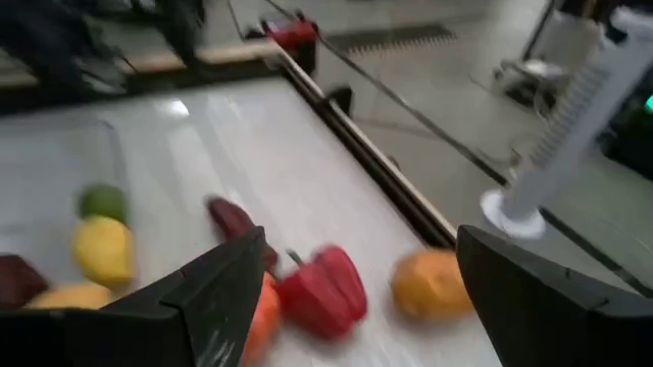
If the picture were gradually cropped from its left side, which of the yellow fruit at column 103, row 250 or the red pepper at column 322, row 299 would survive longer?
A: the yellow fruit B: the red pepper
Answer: B
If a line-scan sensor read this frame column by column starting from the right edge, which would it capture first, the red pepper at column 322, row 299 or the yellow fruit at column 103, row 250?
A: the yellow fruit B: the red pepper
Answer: B
